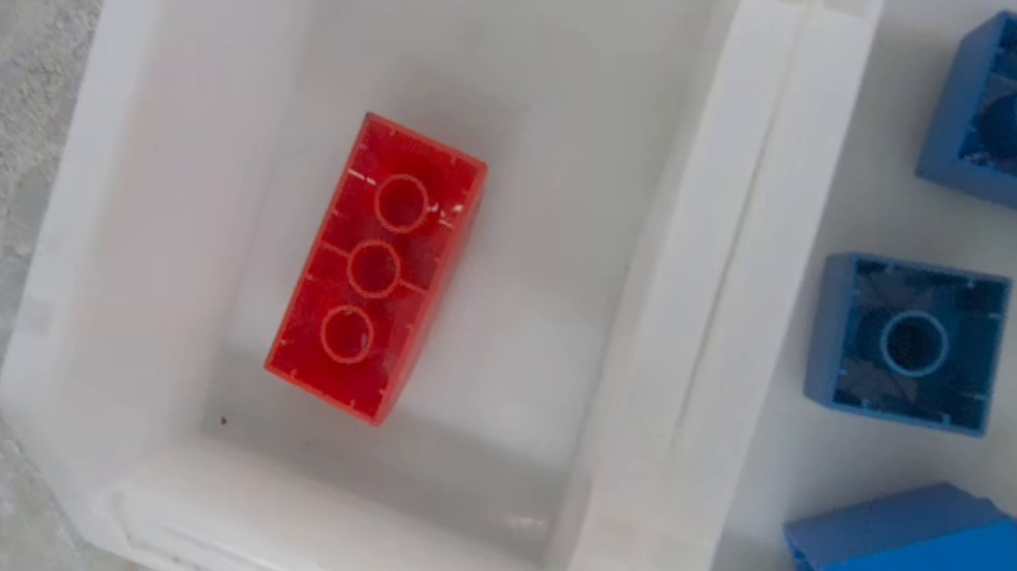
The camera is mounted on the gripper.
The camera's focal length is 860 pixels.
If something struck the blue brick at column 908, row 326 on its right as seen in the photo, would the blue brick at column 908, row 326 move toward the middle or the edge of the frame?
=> The middle
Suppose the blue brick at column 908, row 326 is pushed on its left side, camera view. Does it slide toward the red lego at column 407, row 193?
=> No
